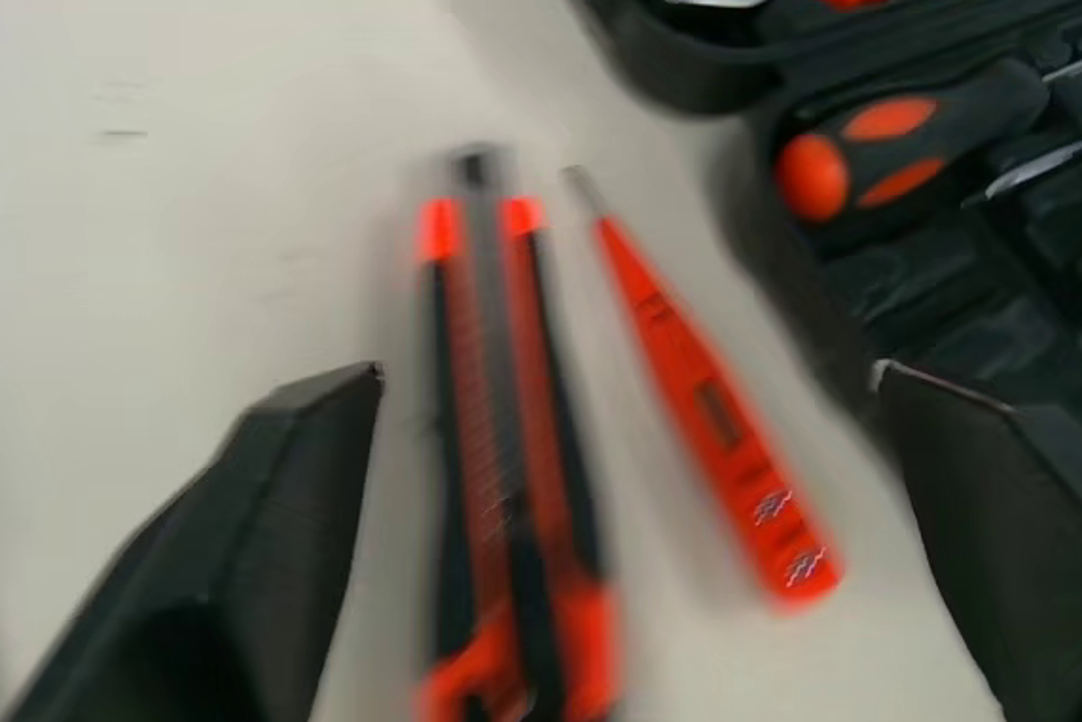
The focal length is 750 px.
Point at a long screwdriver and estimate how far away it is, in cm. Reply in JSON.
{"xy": [789, 554], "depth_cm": 16.0}
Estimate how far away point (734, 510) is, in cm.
16.5
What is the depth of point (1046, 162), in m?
0.208
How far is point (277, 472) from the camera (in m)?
0.070
